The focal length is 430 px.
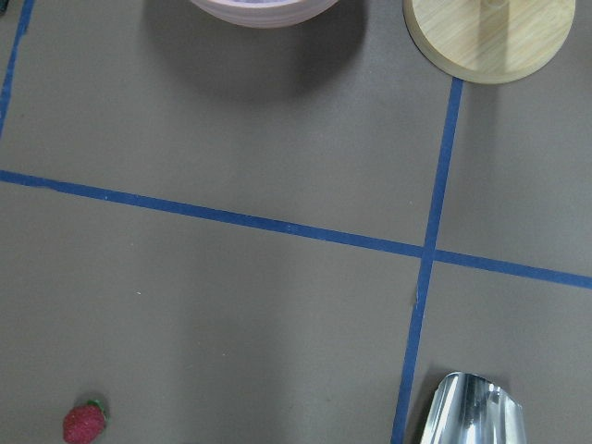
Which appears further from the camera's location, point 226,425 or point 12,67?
point 12,67

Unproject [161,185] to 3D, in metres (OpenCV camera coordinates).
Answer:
(-0.120, -0.031, 0.377)

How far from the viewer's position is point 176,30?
0.387m

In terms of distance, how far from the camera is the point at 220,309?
1.213 feet

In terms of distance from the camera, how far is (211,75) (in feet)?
1.258

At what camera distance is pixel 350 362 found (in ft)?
1.198

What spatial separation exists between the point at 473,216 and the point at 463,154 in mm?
55

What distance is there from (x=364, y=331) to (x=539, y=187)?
0.197 meters

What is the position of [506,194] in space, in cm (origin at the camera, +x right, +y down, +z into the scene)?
(18.2, -2.3, 37.2)

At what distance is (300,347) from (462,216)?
0.591ft

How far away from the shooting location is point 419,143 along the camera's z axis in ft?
1.235

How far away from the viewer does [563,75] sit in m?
0.378

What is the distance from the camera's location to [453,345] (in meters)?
0.364

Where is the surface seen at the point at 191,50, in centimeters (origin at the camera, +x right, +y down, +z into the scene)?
(-9.6, -15.3, 38.5)

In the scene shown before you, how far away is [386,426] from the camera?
36.1 cm

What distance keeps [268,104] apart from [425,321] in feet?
0.768

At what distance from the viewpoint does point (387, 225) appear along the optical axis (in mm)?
372

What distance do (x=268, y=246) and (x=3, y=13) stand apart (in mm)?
326

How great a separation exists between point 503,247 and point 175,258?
0.285 metres

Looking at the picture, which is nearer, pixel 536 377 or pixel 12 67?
pixel 536 377
